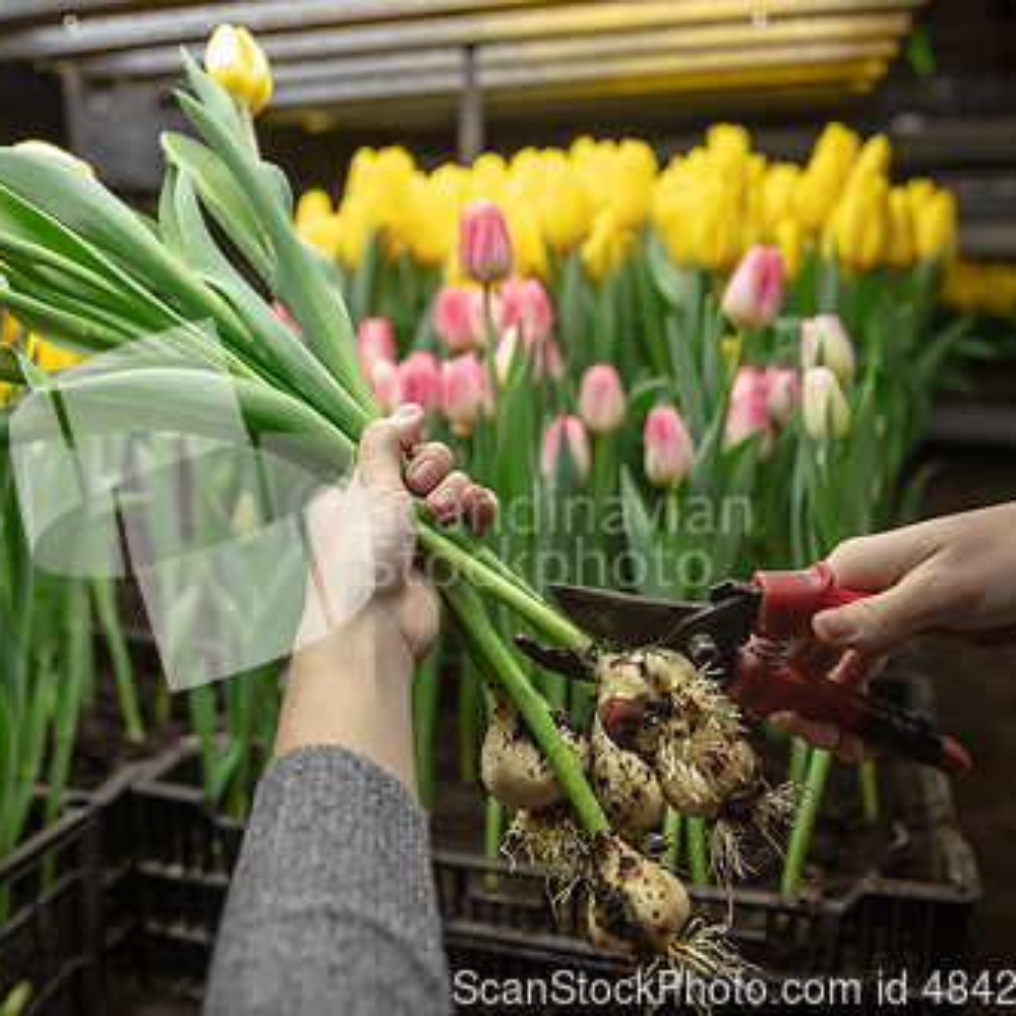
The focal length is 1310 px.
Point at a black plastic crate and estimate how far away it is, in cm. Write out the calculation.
Position in the image: (559, 938)
Endpoints: (120, 883), (968, 925)
Span in the image = sqrt((968 - 120)**2 + (925 - 883)**2) = 849 px
Physical span ~ 44.7 cm
Depth = focal length * physical span / span in the image = 1310 * 44.7 / 849 = 69.0 cm
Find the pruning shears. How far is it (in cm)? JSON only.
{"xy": [770, 654], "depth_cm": 47.1}
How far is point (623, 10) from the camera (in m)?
0.896
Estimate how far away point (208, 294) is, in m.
0.525
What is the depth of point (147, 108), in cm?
72.6
